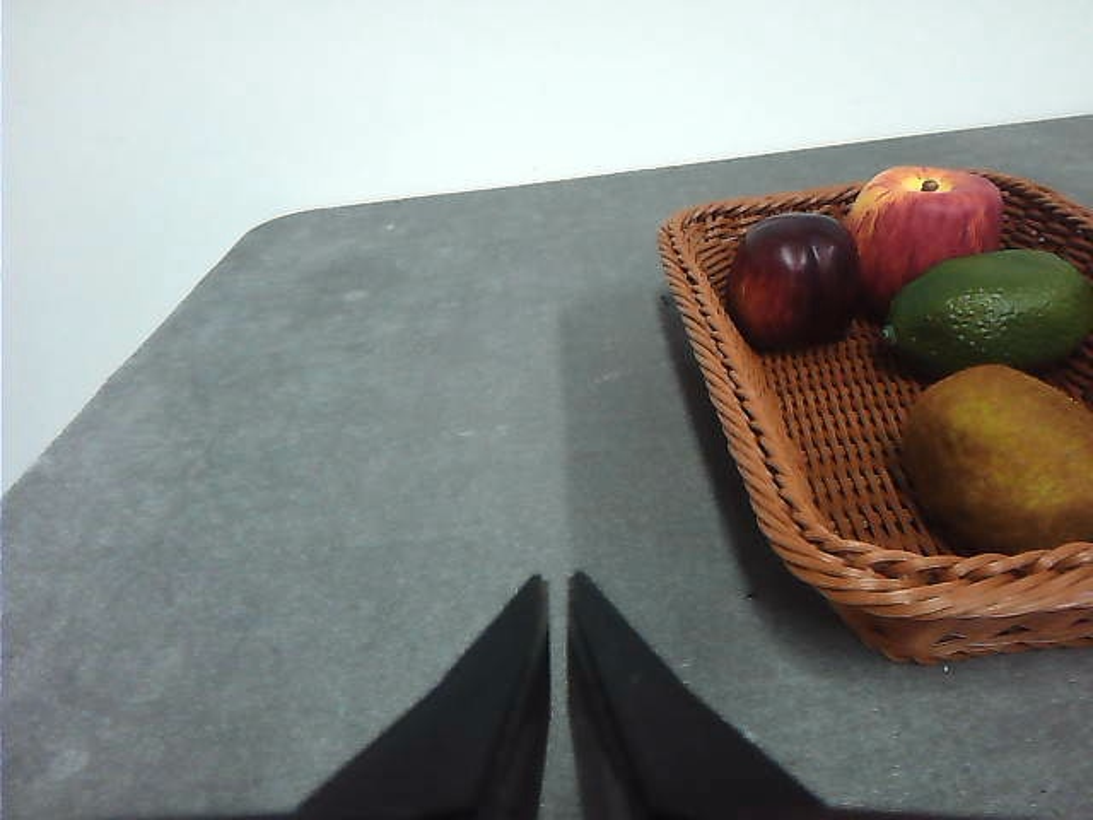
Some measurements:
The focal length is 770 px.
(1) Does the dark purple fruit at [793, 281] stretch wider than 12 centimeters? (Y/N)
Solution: N
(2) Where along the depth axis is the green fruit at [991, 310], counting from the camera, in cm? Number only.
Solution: 31.4
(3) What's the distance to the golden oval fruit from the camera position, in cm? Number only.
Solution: 24.2
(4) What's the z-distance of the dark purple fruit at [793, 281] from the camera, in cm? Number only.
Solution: 35.5
